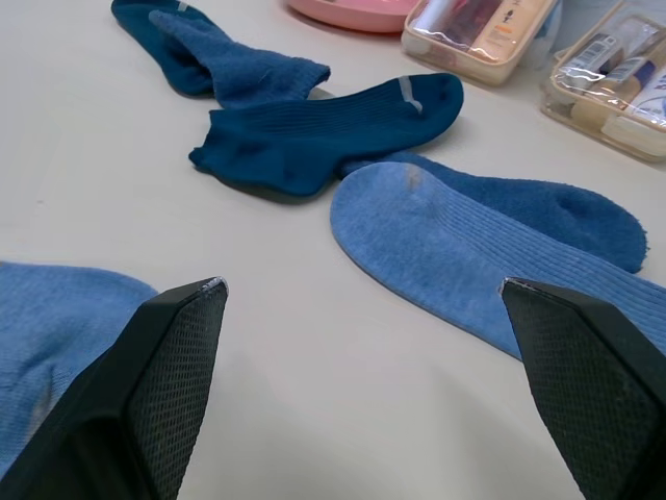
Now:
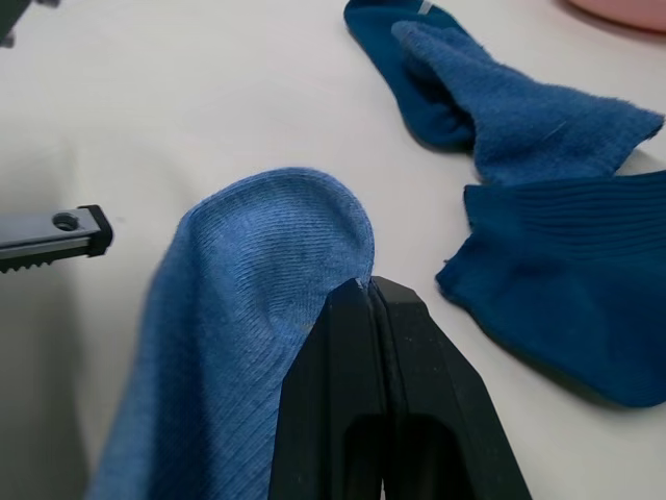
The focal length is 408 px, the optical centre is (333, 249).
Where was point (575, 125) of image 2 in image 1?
[276, 71]
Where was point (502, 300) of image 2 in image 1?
[232, 164]
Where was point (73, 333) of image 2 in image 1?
out of view
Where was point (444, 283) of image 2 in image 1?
[194, 160]
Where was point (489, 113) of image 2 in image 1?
[220, 65]
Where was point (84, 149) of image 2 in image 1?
out of view
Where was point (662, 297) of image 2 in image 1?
[315, 146]
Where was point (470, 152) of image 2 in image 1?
[216, 96]
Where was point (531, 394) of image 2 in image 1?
[250, 204]
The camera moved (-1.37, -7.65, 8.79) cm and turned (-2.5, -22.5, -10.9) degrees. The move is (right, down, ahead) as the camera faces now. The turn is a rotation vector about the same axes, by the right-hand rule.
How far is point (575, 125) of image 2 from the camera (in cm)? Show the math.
Same point in image 1: (276, 71)
Lens distortion: small
With the camera's turn undone = (276, 71) rotated by (2.5, 22.5, 10.9) degrees = (478, 49)
Parallax in x = 478 − 575 = -97 px
Pixels from centre = 478 − 333 = 145 px
Depth = (focal length × move right − pixels from centre × move ahead) ÷ parallax = (408 × (-1.37) − 145 × 8.79) ÷ (-97) = (-558.96 − 1274.55) ÷ (-97) = -1833.51 ÷ (-97) = 18.9 cm
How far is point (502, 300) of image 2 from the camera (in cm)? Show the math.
Same point in image 1: (232, 164)
Lens distortion: small
With the camera's turn undone = (232, 164) rotated by (2.5, 22.5, 10.9) degrees = (413, 144)
Parallax in y = 144 − 300 = -156 px
Pixels from centre = 144 − 249 = -105 px
Depth = (focal length × move down − pixels from centre × move ahead) ÷ parallax = (408 × (-7.65) − (-105) × 8.79) ÷ (-156) = (-3121.2 − (-922.95)) ÷ (-156) = -2198.25 ÷ (-156) = 14.1 cm
